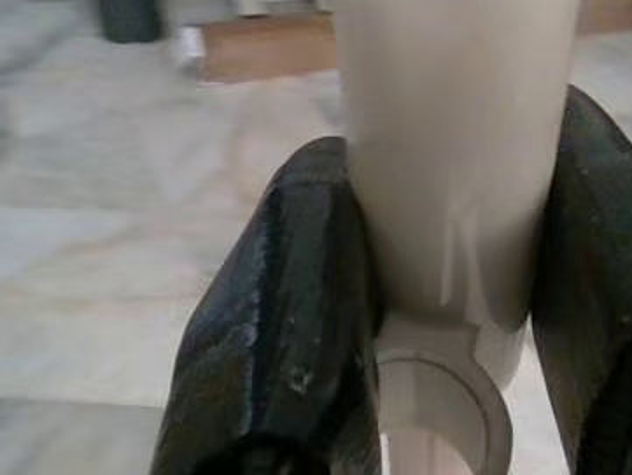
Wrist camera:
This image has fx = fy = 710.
(1) Can you tell if the spot at x=69, y=377 is more than 200 centimeters away from the camera? True or false?
Solution: False
(2) I want to know how far the spot at x=352, y=177 is from the camera. I need it in cm.
Solution: 7.3 centimeters
(3) Tell me by how much the spot at x=126, y=382 is farther from the camera than the spot at x=351, y=142. I need it in cm.
Solution: 83.9 centimeters
(4) Tell me which of the spot at x=428, y=113 and the spot at x=105, y=279 is more distant from the lens.
Solution: The spot at x=105, y=279
(5) What's the as-the-crow-flies distance from the spot at x=69, y=377 to the spot at x=428, y=113? I need it in cm.
Solution: 92.6 centimeters
(6) camera to the spot at x=485, y=128 distance pls
I need it in cm.
Solution: 6.3 centimeters
(7) Estimate, in the real 3D scene, the distance from the spot at x=351, y=142 to the spot at x=126, y=382. I need it in cm.
Solution: 89.0 centimeters
